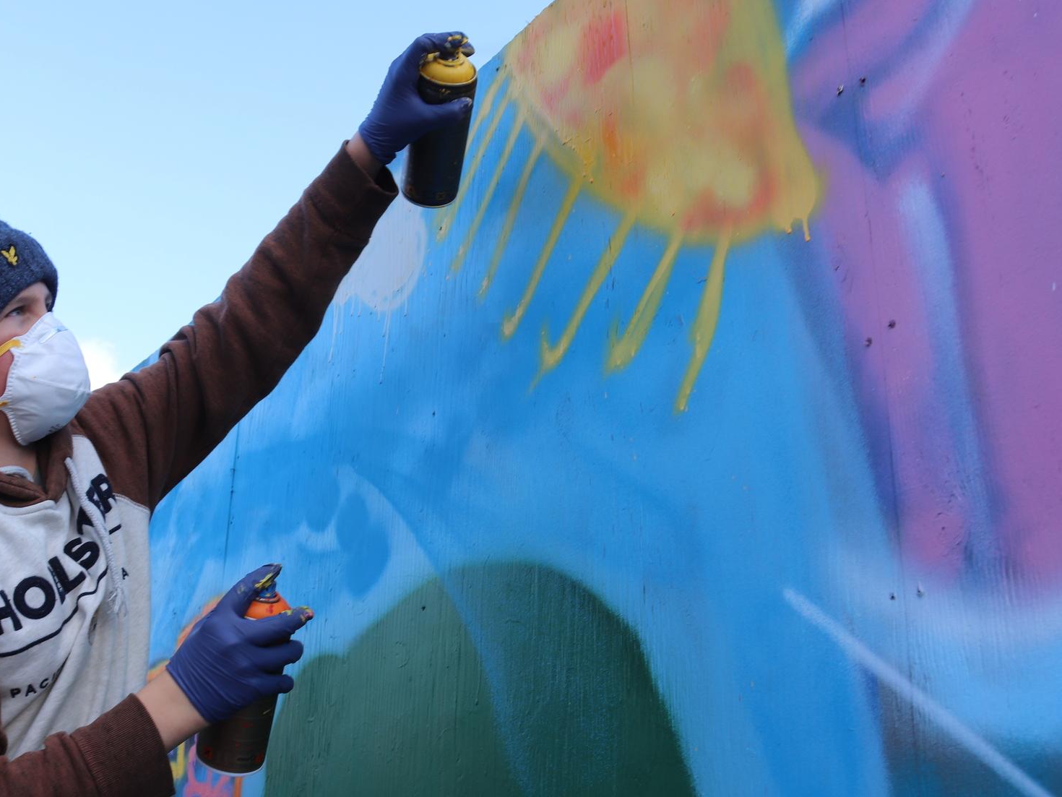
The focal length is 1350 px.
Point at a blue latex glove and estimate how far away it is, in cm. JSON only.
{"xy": [238, 652], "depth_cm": 124.9}
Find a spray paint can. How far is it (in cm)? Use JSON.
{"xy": [248, 721], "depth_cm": 128.5}
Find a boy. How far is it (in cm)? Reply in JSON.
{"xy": [50, 504], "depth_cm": 137.1}
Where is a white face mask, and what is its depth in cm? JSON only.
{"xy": [31, 382], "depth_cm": 136.6}
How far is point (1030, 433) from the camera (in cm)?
107.0
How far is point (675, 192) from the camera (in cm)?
144.5
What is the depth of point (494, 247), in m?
1.756
